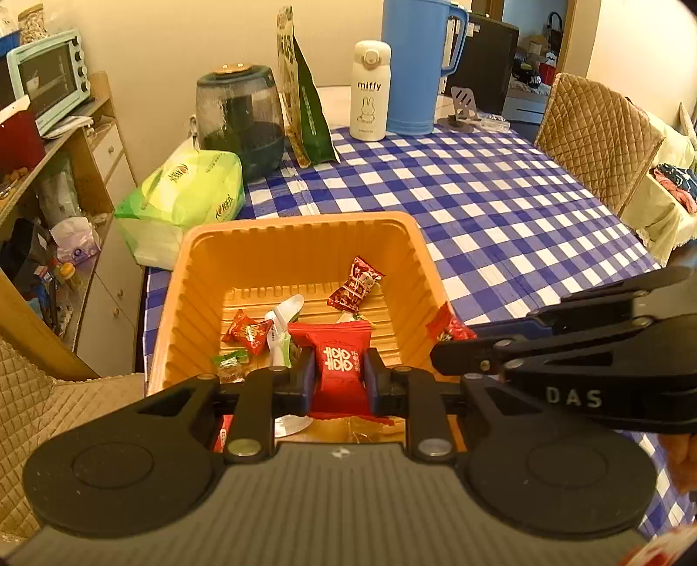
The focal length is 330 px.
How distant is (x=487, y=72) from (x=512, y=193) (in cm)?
79.7

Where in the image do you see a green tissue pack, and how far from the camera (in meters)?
[183, 192], 0.297 meters

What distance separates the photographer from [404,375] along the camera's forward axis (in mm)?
102

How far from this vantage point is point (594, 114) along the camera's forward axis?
69.9 cm

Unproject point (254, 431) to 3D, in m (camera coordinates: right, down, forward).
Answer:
(-0.019, 0.035, 0.065)

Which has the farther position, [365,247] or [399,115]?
[399,115]

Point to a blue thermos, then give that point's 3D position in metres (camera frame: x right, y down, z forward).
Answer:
(414,65), at (0.136, -0.386, 0.499)

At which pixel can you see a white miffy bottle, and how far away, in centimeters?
(370, 92), 48.4 centimeters

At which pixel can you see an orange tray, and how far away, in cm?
[301,231], 29.0 cm

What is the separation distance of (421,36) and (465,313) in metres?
0.490

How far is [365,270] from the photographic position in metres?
0.301

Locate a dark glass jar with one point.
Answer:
(240, 122)

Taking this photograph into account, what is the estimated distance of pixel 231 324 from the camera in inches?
10.84

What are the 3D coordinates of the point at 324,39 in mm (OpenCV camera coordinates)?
(-59, -888, 989)

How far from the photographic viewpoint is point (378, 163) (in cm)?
48.9

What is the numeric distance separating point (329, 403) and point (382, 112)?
20.50 inches

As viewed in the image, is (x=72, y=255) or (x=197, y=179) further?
(x=72, y=255)

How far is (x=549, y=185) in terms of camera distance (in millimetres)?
507

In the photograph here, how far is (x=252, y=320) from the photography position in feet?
0.914

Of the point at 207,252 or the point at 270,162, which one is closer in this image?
the point at 207,252

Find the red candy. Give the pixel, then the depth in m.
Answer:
[449,327], 0.171 m

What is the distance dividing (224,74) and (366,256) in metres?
0.302

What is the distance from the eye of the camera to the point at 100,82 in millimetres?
791
